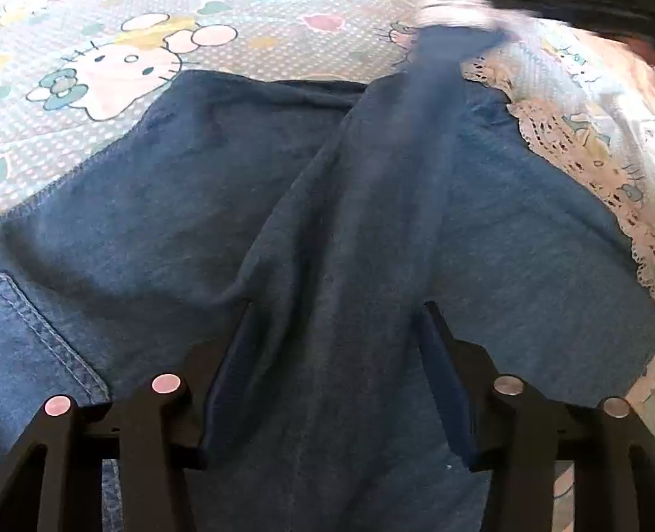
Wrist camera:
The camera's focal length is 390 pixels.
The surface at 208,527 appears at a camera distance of 9 centimeters.
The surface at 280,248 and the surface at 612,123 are 37 centimeters apart.
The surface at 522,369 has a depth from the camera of 14 centimeters.
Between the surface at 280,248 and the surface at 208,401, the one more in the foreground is the surface at 208,401.
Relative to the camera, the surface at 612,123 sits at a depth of 29 centimeters.
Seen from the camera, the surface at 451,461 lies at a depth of 11 centimeters.
